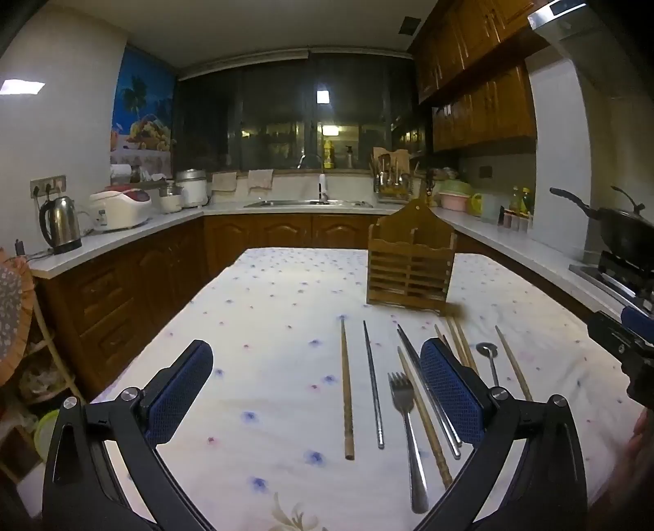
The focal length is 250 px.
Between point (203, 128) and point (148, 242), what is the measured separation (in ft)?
5.111

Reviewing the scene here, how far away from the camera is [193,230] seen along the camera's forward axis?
138.5 centimetres

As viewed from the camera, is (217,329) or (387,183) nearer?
(217,329)

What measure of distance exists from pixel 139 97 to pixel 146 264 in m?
1.538

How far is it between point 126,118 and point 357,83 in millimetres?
1918

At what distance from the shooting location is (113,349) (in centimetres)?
72.5

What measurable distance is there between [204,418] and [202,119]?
2505mm

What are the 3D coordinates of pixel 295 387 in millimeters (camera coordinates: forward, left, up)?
(248, 21, -127)

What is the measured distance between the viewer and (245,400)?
0.226m

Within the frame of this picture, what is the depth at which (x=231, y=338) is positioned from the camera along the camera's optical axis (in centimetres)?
32.9

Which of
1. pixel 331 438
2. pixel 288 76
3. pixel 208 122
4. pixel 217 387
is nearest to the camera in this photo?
pixel 331 438

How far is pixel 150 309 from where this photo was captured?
100.2cm

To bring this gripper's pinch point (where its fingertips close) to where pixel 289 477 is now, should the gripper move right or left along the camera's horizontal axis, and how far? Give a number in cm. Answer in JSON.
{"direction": "left", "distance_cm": 1.9}

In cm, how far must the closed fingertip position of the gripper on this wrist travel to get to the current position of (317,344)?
20.3

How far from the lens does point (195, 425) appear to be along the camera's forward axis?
0.610 feet

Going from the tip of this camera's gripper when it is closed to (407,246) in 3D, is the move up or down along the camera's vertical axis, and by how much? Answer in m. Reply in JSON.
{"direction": "up", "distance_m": 0.070}

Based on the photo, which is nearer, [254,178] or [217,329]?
[217,329]

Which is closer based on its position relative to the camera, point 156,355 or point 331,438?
point 331,438

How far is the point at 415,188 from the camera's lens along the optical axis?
5.807 ft

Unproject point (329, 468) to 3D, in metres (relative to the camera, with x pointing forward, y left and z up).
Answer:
(0.155, -0.012, -0.160)

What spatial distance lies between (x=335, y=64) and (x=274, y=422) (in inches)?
96.86

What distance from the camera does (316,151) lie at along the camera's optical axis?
194.0cm

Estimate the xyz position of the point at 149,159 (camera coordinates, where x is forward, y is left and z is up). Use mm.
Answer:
(1650, 1388, 914)

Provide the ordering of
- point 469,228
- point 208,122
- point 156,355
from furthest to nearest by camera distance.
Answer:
point 208,122 > point 469,228 > point 156,355

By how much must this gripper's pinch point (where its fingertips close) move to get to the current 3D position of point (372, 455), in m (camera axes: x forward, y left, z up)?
(0.034, -0.049, -0.122)

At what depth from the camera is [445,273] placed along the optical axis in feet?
1.187

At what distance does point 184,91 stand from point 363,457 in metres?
2.859
